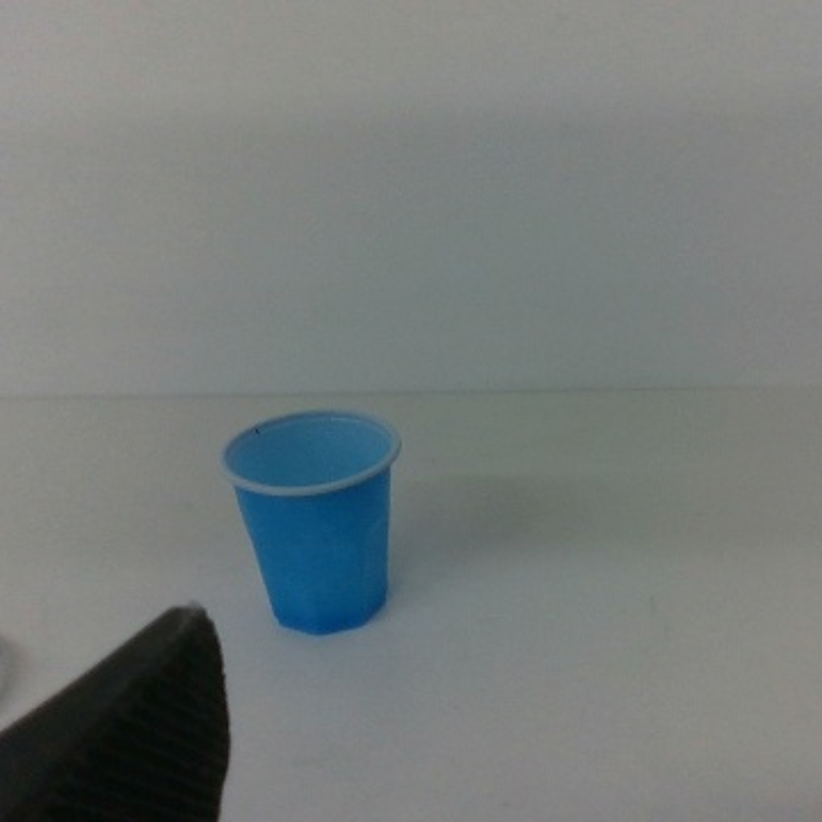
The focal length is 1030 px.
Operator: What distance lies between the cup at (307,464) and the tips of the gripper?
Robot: approx. 0.339 meters
